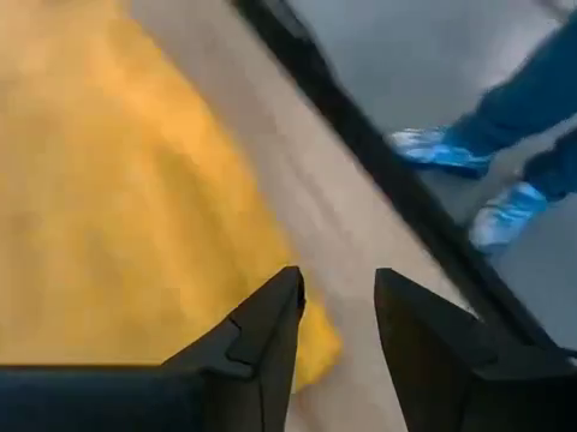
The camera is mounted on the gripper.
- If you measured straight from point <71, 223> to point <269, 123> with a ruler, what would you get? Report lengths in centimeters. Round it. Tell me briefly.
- Straight line: 10 centimetres.
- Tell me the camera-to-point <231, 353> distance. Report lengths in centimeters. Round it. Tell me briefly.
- That's 6 centimetres.
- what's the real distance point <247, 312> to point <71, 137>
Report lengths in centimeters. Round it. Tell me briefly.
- Straight line: 14 centimetres.
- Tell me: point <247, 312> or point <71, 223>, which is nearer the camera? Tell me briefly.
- Point <247, 312>.
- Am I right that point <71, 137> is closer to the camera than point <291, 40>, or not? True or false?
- True.
